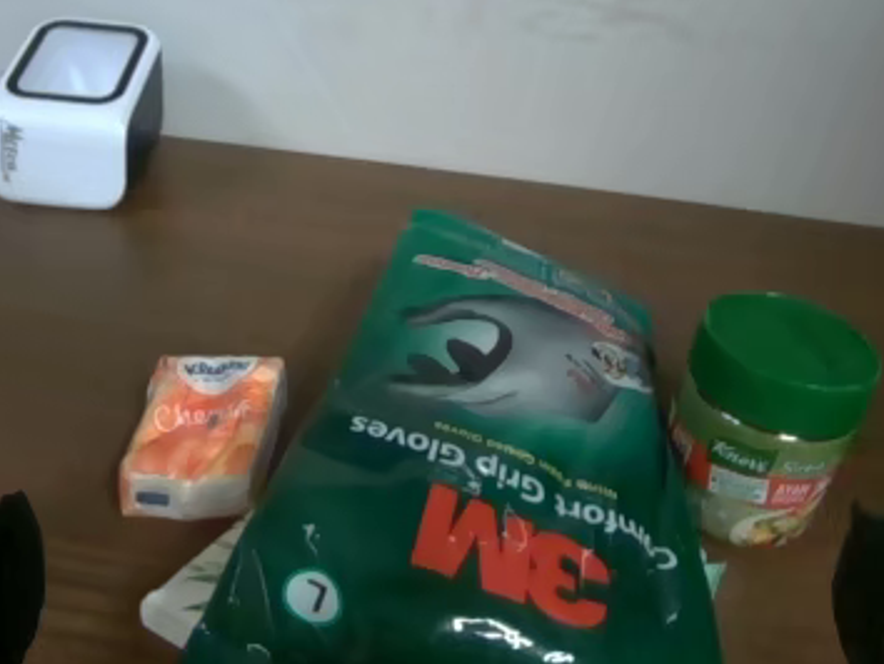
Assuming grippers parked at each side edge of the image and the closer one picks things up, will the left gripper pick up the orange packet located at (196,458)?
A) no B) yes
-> B) yes
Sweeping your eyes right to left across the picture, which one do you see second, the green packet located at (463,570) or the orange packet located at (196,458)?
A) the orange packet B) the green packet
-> A) the orange packet
